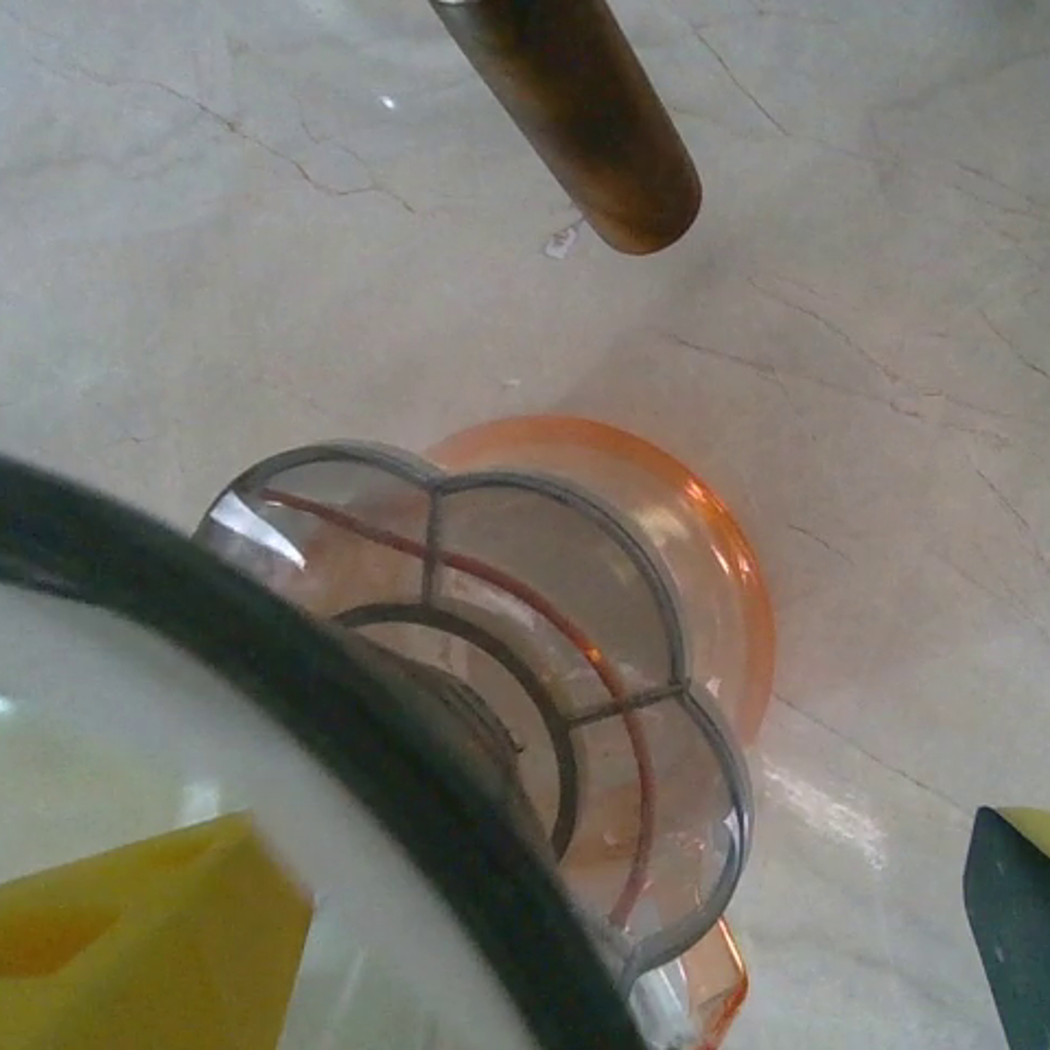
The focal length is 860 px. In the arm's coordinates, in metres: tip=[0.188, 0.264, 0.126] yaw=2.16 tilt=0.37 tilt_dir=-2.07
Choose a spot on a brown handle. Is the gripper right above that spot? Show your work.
Brown handle: pixel (582, 121)
Going straight down, the gripper lands at: (670, 764)
Offset right in the picture ≈ -0.015 m
Offset up in the picture ≈ 0.091 m
Picture right, in the arm's axes = (cos(yaw), sin(yaw)) = (cos(2.16), sin(2.16)) = (-0.556, 0.831)
Picture up, in the arm's axes = (-sin(yaw), cos(yaw)) = (-0.831, -0.556)
Move = offset right × picture right + offset up × picture up = -0.015 × (-0.556, 0.831) + 0.091 × (-0.831, -0.556) = (-0.067, -0.063) m
Target = tip + move = (0.188, 0.264) + (-0.067, -0.063) = (0.121, 0.201) m
Length of the move = √((-0.067)² + (-0.063)²) = 0.092 m
Lined up (within 0.02 m)? 0.092 ≥ 0.02, so no
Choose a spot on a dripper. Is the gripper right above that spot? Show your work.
Dripper: pixel (593, 635)
Going straight down, the gripper lands at: (670, 764)
Offset right in the picture ≈ -0.010 m
Offset up in the picture ≈ 0.017 m
Picture right, in the arm's axes = (cos(yaw), sin(yaw)) = (cos(2.16), sin(2.16)) = (-0.556, 0.831)
Picture up, in the arm's axes = (-sin(yaw), cos(yaw)) = (-0.831, -0.556)
Move = offset right × picture right + offset up × picture up = -0.010 × (-0.556, 0.831) + 0.017 × (-0.831, -0.556) = (-0.009, -0.018) m
Target = tip + move = (0.188, 0.264) + (-0.009, -0.018) = (0.179, 0.246) m
Length of the move = √((-0.009)² + (-0.018)²) = 0.02012 m
Lined up (within 0.02 m)? 0.02012 ≥ 0.02, so no
